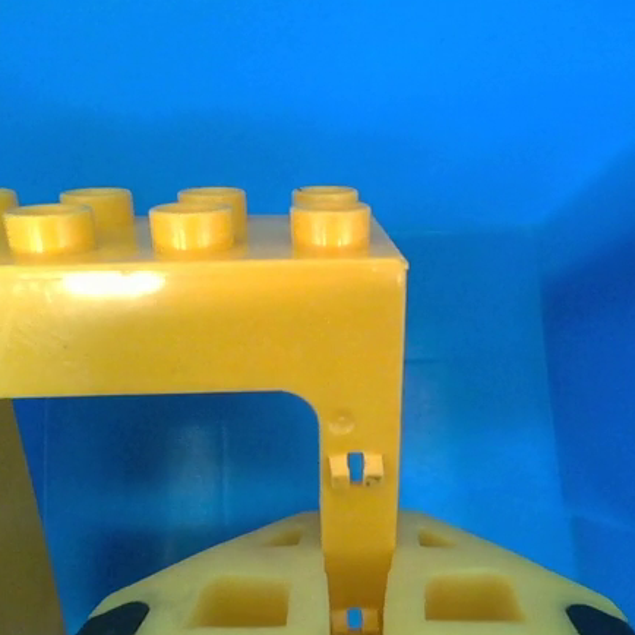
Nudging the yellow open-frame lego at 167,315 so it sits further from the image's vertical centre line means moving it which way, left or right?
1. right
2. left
2
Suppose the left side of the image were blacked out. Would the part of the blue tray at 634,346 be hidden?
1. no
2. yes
1
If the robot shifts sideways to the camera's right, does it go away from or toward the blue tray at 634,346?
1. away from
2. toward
2
